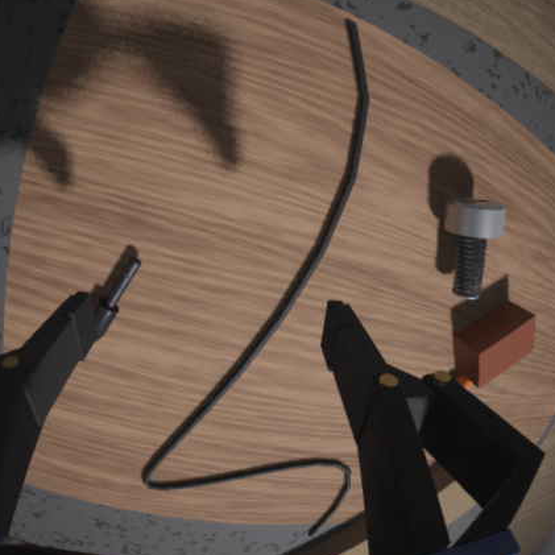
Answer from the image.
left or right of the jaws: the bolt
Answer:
Right
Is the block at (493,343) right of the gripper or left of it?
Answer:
Right
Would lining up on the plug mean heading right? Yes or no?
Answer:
No
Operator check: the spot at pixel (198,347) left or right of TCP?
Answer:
Left
